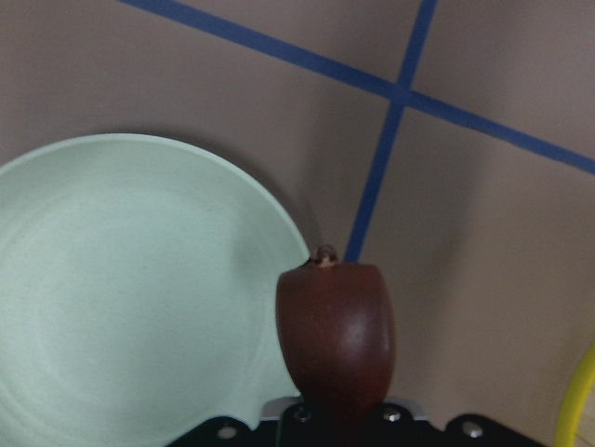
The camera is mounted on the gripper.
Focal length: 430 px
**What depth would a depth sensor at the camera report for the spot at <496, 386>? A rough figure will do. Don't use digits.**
three hundred seven millimetres

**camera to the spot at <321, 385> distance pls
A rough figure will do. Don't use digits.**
one hundred eighteen millimetres

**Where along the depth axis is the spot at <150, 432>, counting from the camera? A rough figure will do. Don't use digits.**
two hundred fifty-two millimetres

